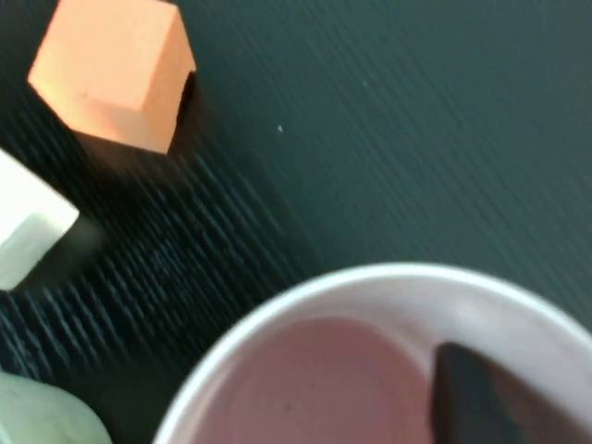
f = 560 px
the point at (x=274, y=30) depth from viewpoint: 21.6 centimeters
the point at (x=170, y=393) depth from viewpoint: 18.5 centimeters
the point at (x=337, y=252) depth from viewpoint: 19.7 centimeters
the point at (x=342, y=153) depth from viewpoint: 20.5 centimeters
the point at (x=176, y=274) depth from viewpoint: 19.4 centimeters
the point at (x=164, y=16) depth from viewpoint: 17.8 centimeters
